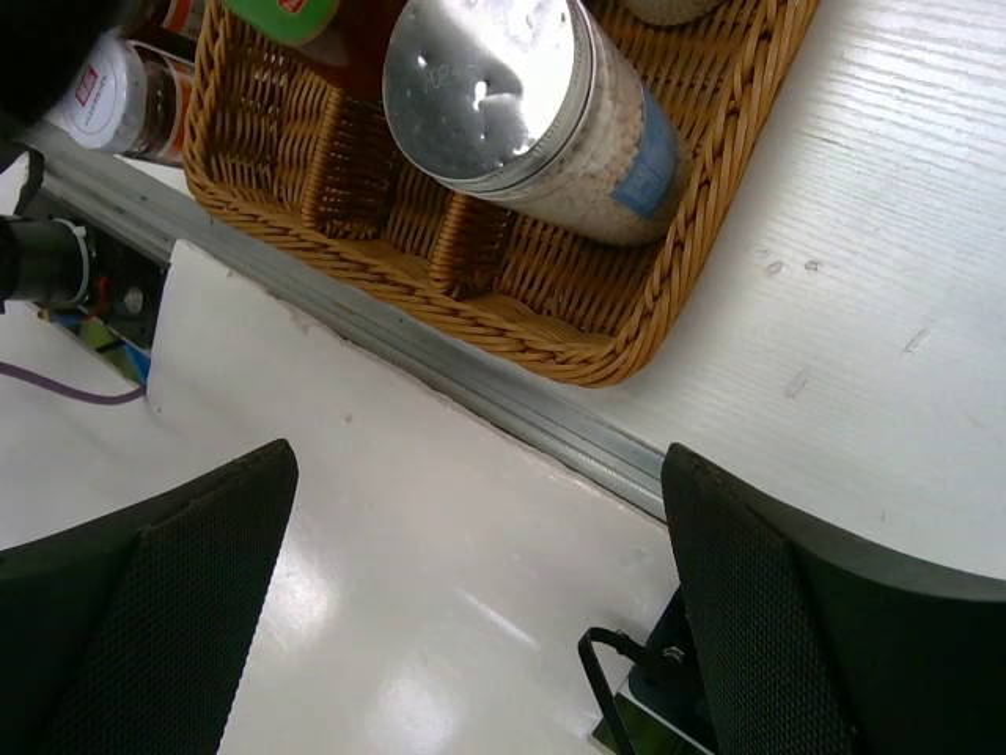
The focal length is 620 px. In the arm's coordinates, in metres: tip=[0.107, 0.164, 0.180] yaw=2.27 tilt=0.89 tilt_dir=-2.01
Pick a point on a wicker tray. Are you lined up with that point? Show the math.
Wicker tray: at (291, 161)
Going straight down, the gripper lands at: (655, 389)
Error right in the image ≈ -0.227 m
Error up in the image ≈ 0.132 m
Image right, in the arm's axes = (cos(yaw), sin(yaw)) = (cos(2.27), sin(2.27)) = (-0.644, 0.765)
Image up, in the arm's axes = (-sin(yaw), cos(yaw)) = (-0.765, -0.644)
Move = error right · image right + error up · image up = -0.227 · (-0.644, 0.765) + 0.132 · (-0.765, -0.644) = (0.045, -0.259) m
New position = tip + move = (0.107, 0.164) + (0.045, -0.259) = (0.152, -0.095) m
Length of the move = √(0.045² + (-0.259)²) = 0.263 m
Lined up (within 0.02 m)? 0.263 ≥ 0.02, so no
